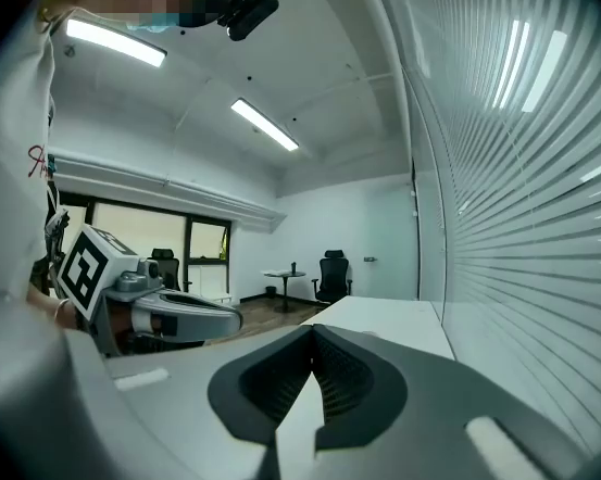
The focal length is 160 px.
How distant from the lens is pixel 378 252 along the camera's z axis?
2731 millimetres

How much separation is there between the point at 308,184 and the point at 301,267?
2.003 metres

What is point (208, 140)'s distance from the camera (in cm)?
287.4

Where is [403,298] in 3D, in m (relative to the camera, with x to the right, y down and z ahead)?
(1.747, 0.991, 2.389)

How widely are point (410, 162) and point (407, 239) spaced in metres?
1.273

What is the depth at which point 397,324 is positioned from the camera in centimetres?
64.8

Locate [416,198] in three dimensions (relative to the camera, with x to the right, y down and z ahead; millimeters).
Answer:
(1982, -741, 2397)

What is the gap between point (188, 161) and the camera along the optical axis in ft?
8.644

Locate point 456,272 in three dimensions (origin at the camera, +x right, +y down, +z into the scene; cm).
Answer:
(59.5, 12.0, 46.5)

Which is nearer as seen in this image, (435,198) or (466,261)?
(466,261)

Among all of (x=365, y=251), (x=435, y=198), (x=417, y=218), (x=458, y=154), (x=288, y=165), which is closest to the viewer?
(x=458, y=154)

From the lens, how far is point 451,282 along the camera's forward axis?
0.514 m

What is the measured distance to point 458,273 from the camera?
1.487 ft

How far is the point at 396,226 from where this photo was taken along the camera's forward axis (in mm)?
2588

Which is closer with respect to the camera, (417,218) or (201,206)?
(417,218)

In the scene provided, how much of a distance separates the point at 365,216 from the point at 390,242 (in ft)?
2.236

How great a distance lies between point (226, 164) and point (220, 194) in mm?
966

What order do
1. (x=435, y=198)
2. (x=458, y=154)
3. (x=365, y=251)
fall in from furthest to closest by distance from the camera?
(x=365, y=251), (x=435, y=198), (x=458, y=154)

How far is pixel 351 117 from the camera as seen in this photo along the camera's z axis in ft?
8.459

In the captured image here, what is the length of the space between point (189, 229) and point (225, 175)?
1339 mm

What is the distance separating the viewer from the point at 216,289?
342.6 cm

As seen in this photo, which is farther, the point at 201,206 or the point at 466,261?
the point at 201,206

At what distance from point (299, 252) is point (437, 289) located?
3.170 meters
